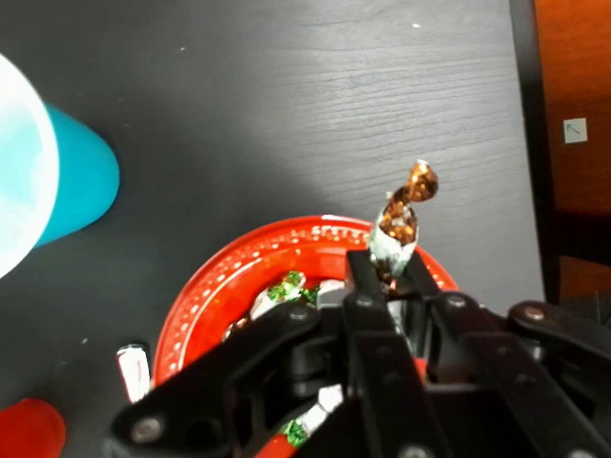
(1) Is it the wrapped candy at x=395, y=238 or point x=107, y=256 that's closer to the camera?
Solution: The wrapped candy at x=395, y=238
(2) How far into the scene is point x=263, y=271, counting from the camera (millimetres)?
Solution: About 254 mm
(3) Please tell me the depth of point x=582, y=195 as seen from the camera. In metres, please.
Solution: About 1.08 m
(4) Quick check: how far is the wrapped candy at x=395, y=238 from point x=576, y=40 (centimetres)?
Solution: About 113 cm
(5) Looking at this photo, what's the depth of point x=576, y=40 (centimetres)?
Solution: About 104 cm
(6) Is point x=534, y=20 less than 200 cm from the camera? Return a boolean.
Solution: True
